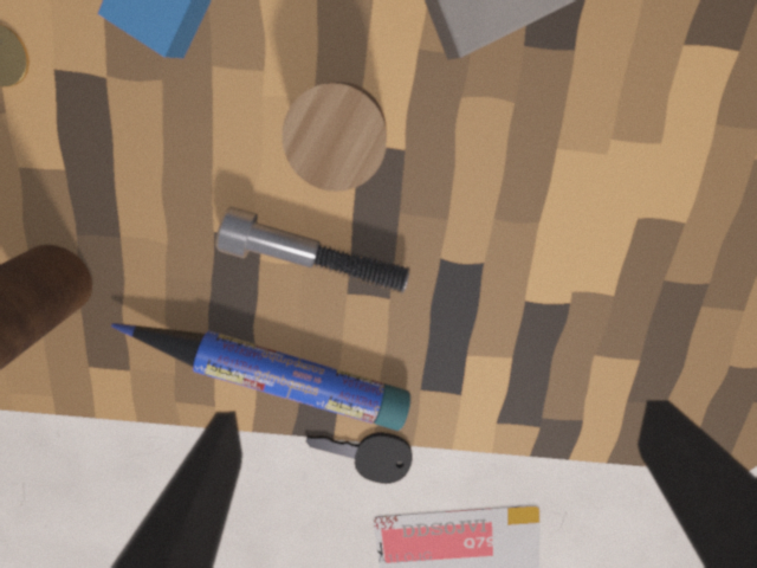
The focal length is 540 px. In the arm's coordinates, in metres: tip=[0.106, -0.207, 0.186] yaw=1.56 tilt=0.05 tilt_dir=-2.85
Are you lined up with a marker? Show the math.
Marker: at (279, 374)
Where the gripper would land: (410, 236)
Offset right in the image ≈ -0.057 m
Offset up in the image ≈ -0.055 m
Image right, in the arm's axes = (cos(yaw), sin(yaw)) = (cos(1.56), sin(1.56)) = (0.011, 1.000)
Image up, in the arm's axes = (-sin(yaw), cos(yaw)) = (-1.000, 0.011)
Move = offset right × image right + offset up × image up = -0.057 × (0.011, 1.000) + (-0.055) × (-1.000, 0.011) = (0.054, -0.058) m
Goal = tip + move = (0.106, -0.207) + (0.054, -0.058) = (0.160, -0.265) m
Length of the move = √(0.054² + (-0.058)²) = 0.079 m
Lined up (within 0.02 m)? 0.079 ≥ 0.02, so no
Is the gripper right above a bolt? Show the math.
Bolt: at (303, 251)
Where the gripper would land: (410, 236)
Offset right in the image ≈ -0.043 m
Offset up in the image ≈ 0.000 m
Image right, in the arm's axes = (cos(yaw), sin(yaw)) = (cos(1.56), sin(1.56)) = (0.011, 1.000)
Image up, in the arm's axes = (-sin(yaw), cos(yaw)) = (-1.000, 0.011)
Move = offset right × image right + offset up × image up = -0.043 × (0.011, 1.000) + 0.000 × (-1.000, 0.011) = (0.000, -0.043) m
Goal = tip + move = (0.106, -0.207) + (0.000, -0.043) = (0.106, -0.250) m
Length of the move = √(0.000² + (-0.043)²) = 0.043 m
Lined up (within 0.02 m)? 0.043 ≥ 0.02, so no
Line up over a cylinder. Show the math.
Cylinder: at (335, 136)
Where the gripper would land: (410, 236)
Offset right in the image ≈ -0.026 m
Offset up in the image ≈ 0.045 m
Image right, in the arm's axes = (cos(yaw), sin(yaw)) = (cos(1.56), sin(1.56)) = (0.011, 1.000)
Image up, in the arm's axes = (-sin(yaw), cos(yaw)) = (-1.000, 0.011)
Move = offset right × image right + offset up × image up = -0.026 × (0.011, 1.000) + 0.045 × (-1.000, 0.011) = (-0.045, -0.026) m
Goal = tip + move = (0.106, -0.207) + (-0.045, -0.026) = (0.061, -0.233) m
Length of the move = √((-0.045)² + (-0.026)²) = 0.052 m
Lined up to begin with (within 0.02 m)? 0.052 ≥ 0.02, so no
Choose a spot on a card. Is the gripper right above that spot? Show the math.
Card: at (460, 539)
Where the gripper would land: (410, 236)
Offset right in the image ≈ 0.025 m
Offset up in the image ≈ -0.166 m
Image right, in the arm's axes = (cos(yaw), sin(yaw)) = (cos(1.56), sin(1.56)) = (0.011, 1.000)
Image up, in the arm's axes = (-sin(yaw), cos(yaw)) = (-1.000, 0.011)
Move = offset right × image right + offset up × image up = 0.025 × (0.011, 1.000) + (-0.166) × (-1.000, 0.011) = (0.166, 0.023) m
Goal = tip + move = (0.106, -0.207) + (0.166, 0.023) = (0.272, -0.184) m
Length of the move = √(0.166² + 0.023²) = 0.168 m
Lined up (within 0.02 m)? 0.168 ≥ 0.02, so no
